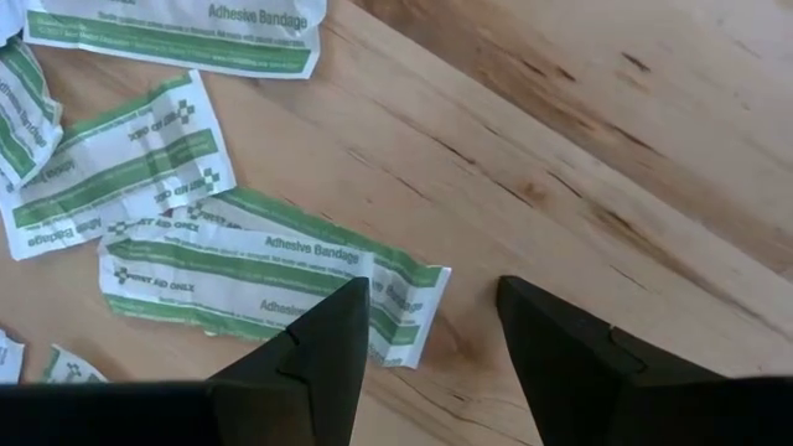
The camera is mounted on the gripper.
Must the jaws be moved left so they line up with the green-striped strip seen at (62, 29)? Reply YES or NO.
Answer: YES
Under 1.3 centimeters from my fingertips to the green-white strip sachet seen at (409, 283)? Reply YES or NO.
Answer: NO
